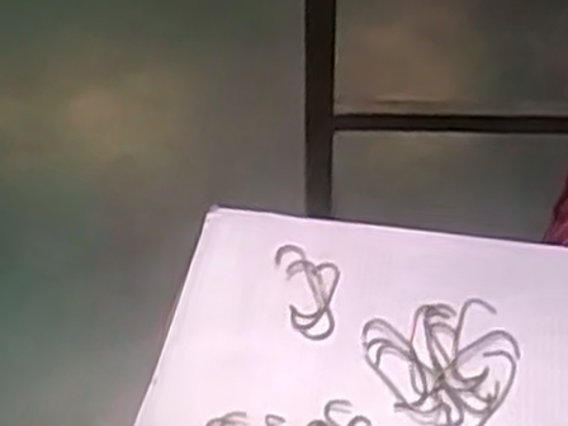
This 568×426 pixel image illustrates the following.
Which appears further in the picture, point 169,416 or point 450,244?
point 450,244

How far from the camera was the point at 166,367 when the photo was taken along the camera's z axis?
1.365 feet

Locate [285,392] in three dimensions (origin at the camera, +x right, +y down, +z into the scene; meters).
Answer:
(0.001, 0.074, 0.399)

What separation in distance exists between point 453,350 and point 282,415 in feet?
0.273

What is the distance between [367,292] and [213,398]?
89 millimetres

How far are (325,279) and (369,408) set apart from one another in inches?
2.91

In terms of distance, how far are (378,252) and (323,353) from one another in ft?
0.219

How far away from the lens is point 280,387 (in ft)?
1.321

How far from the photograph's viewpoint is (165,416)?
398 millimetres

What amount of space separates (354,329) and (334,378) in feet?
0.100

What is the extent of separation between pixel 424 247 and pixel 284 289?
0.233 feet

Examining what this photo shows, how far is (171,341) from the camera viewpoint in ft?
1.388

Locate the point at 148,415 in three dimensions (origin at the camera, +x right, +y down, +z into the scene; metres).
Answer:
(-0.055, 0.083, 0.398)

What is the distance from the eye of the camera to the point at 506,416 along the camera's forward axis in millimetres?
396

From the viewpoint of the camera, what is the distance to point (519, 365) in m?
0.413

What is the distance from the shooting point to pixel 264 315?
1.437 ft

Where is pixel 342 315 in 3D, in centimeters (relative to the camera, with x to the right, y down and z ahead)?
(2.6, 4.5, 43.2)

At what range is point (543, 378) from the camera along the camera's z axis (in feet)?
1.343

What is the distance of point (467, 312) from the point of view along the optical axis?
1.419ft
